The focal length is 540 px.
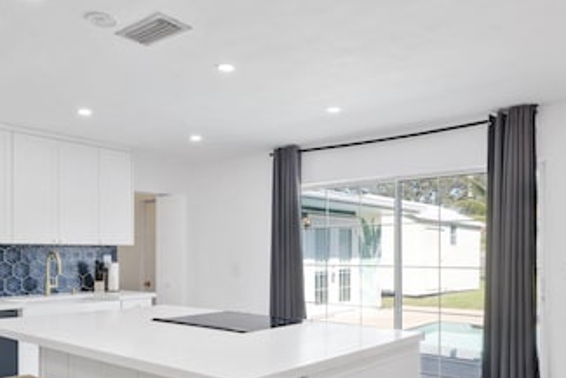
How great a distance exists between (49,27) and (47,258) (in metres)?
3.00

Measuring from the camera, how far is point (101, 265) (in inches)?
212

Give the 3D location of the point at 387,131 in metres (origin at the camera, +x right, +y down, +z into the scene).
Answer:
(0.91, -0.48, 4.90)

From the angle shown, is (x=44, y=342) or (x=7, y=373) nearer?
(x=44, y=342)

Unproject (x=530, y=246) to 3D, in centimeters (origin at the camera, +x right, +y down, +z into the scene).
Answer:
(178, 43, 398)

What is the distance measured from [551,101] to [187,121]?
2.73m

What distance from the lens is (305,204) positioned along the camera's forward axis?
18.3ft

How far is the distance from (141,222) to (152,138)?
230 centimetres

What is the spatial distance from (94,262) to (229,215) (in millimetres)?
1540

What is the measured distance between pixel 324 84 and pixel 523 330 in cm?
226

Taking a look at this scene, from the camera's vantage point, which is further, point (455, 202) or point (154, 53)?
point (455, 202)

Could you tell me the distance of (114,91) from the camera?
145 inches

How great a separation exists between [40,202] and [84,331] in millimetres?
2517

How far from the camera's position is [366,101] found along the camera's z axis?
399 cm

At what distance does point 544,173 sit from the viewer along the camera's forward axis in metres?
4.08

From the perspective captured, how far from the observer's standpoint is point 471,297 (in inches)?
176

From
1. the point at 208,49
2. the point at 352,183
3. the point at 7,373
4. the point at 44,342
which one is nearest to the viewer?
the point at 44,342

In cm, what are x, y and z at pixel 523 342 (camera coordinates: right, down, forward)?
(174, 112, 390)

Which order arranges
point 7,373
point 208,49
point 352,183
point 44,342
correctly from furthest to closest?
point 352,183 > point 7,373 > point 208,49 > point 44,342

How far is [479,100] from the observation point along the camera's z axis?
3.98 m

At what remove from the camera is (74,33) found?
2.75 metres

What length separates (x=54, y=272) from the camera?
513 cm

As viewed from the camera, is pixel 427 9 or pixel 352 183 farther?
pixel 352 183
